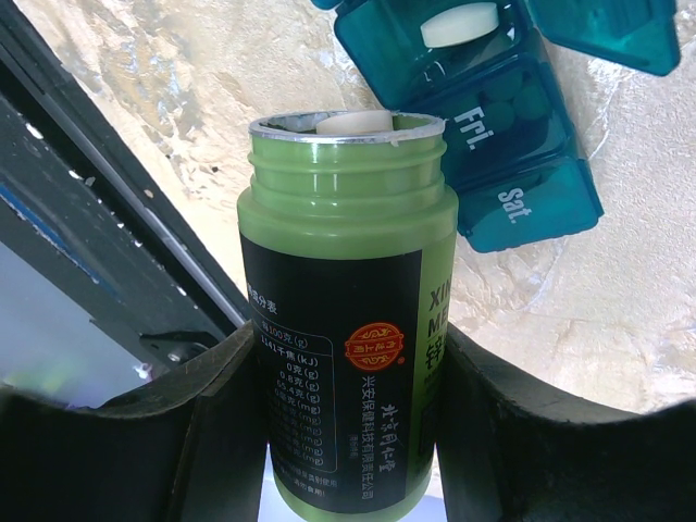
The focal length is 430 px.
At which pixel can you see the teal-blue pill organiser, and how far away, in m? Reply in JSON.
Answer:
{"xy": [500, 98], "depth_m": 0.102}

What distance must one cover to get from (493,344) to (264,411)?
0.473ft

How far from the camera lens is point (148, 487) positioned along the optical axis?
0.059 metres

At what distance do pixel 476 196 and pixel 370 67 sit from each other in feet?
0.154

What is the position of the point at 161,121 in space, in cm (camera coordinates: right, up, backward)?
(-7.7, 5.8, -16.9)

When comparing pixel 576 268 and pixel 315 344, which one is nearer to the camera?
pixel 315 344

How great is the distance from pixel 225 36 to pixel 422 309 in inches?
4.22

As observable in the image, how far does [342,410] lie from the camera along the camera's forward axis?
0.311 feet

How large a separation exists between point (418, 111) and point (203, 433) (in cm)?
8.9

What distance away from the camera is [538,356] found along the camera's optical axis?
22.0 centimetres

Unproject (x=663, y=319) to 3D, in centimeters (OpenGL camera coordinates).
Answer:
(12.7, -2.1, -17.5)

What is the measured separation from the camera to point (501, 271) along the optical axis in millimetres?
180

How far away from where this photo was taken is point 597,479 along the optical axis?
4.9 cm

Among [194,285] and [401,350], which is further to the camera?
[194,285]

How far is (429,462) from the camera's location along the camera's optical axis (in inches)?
4.64

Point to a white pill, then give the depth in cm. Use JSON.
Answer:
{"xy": [459, 24], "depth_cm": 10.4}

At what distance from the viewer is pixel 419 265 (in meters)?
0.087

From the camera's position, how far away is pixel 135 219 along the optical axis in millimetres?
234

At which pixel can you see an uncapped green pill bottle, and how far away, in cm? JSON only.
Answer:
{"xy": [346, 315], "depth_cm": 8.7}

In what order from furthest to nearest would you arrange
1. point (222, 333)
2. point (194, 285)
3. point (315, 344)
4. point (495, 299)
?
point (222, 333)
point (194, 285)
point (495, 299)
point (315, 344)
